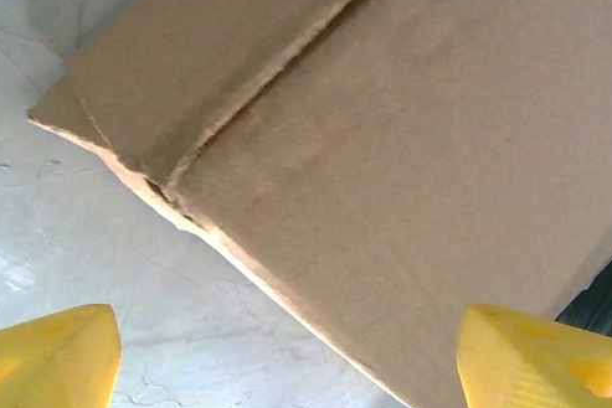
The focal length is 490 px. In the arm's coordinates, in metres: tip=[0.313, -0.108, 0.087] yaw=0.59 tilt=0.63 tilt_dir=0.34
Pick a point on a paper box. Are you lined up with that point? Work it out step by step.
Paper box: pixel (416, 96)
Going straight down, the gripper lands at: (246, 279)
Error right in the image ≈ 0.046 m
Error up in the image ≈ 0.029 m
Image right, in the arm's axes = (cos(yaw), sin(yaw)) = (cos(0.59), sin(0.59)) = (0.831, 0.556)
Image up, in the arm's axes = (-sin(yaw), cos(yaw)) = (-0.556, 0.831)
Move = error right × image right + error up × image up = 0.046 × (0.831, 0.556) + 0.029 × (-0.556, 0.831) = (0.022, 0.050) m
Goal = tip + move = (0.313, -0.108) + (0.022, 0.050) = (0.335, -0.058) m
Distance to move = √(0.022² + 0.050²) = 0.055 m
Lined up (within 0.02 m)? 0.055 ≥ 0.02, so no
